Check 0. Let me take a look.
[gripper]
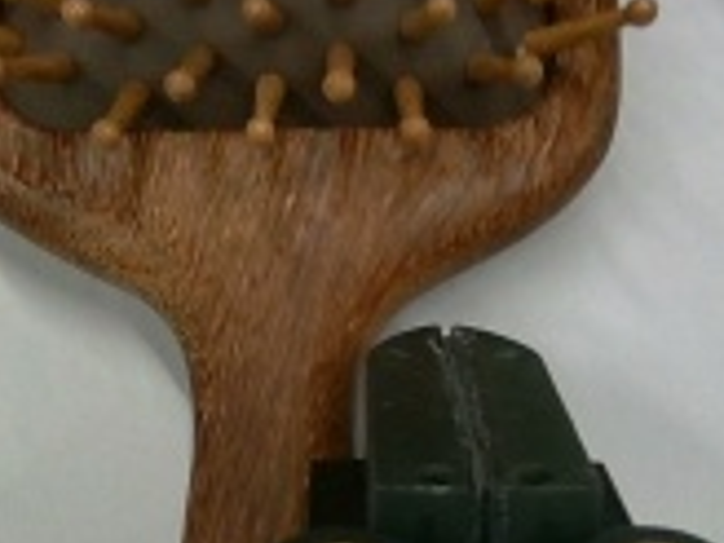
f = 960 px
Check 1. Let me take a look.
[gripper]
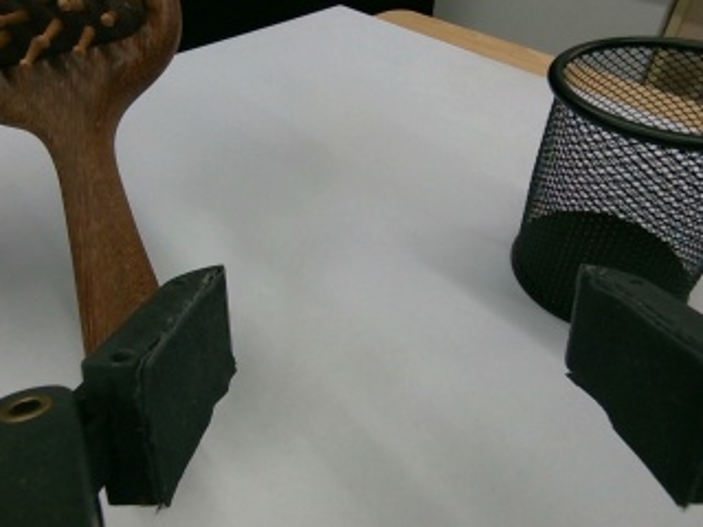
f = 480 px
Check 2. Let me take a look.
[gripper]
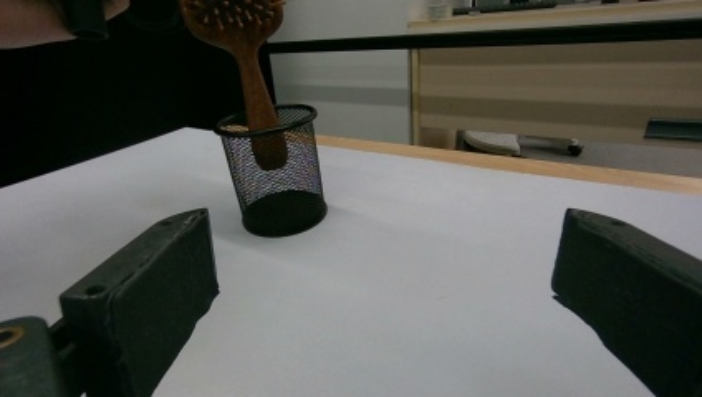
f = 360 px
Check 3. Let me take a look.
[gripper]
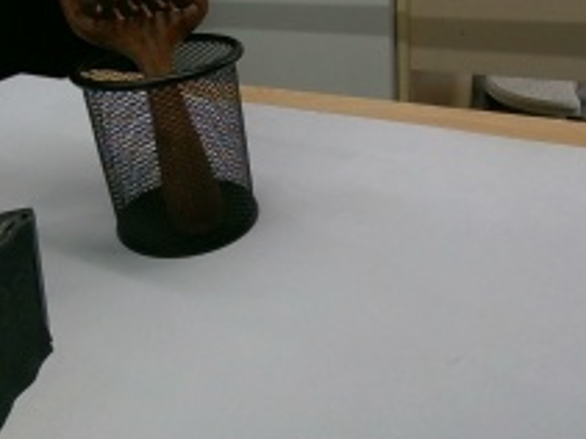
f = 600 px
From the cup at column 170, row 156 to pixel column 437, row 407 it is 0.171 meters.
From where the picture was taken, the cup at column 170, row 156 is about 0.302 meters away.
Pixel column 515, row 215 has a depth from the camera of 0.336 meters.
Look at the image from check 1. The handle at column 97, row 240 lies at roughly 0.143 meters from the camera.
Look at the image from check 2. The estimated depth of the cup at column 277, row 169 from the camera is 0.302 meters.
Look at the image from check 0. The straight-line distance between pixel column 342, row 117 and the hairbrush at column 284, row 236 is 0.016 meters.
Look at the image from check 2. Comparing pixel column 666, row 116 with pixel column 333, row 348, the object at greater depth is pixel column 666, row 116.
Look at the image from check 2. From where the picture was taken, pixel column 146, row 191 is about 0.442 meters away.
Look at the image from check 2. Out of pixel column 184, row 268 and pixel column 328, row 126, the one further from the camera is pixel column 328, row 126.
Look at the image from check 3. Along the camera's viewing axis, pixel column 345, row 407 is 0.227 meters out.
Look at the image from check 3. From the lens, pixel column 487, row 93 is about 2.071 meters away.
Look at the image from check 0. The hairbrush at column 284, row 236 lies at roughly 0.109 meters from the camera.
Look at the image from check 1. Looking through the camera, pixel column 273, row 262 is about 0.252 meters away.
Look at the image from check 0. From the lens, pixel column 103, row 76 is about 0.111 meters away.
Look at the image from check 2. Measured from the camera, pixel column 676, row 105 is 1.085 meters away.
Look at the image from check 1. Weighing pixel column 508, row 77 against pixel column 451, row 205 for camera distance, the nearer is pixel column 451, row 205.
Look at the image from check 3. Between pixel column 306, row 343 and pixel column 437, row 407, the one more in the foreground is pixel column 437, row 407.
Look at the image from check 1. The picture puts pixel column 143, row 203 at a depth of 0.290 meters.
